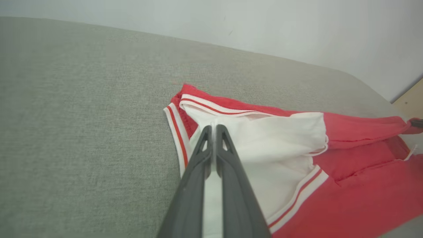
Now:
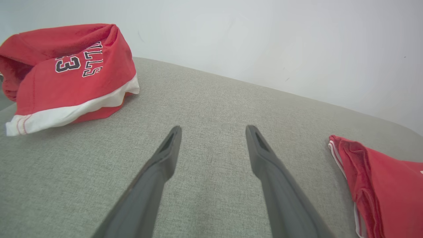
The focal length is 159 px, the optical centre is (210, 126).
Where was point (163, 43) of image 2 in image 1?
out of view
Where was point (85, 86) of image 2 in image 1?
out of view
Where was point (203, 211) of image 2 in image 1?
out of view
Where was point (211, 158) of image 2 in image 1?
[96, 179]
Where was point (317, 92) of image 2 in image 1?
[265, 44]
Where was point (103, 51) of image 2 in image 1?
out of view
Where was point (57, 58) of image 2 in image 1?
out of view
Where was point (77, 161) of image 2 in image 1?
out of view
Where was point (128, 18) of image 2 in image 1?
out of view
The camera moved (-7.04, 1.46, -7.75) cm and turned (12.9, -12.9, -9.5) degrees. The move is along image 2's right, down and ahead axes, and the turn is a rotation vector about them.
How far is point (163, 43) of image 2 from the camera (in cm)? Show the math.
Same point in image 1: out of view, so can't triangulate
Depth ≈ 57.3 cm
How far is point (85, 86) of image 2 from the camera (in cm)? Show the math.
Same point in image 1: out of view, so can't triangulate
Depth ≈ 19.1 cm
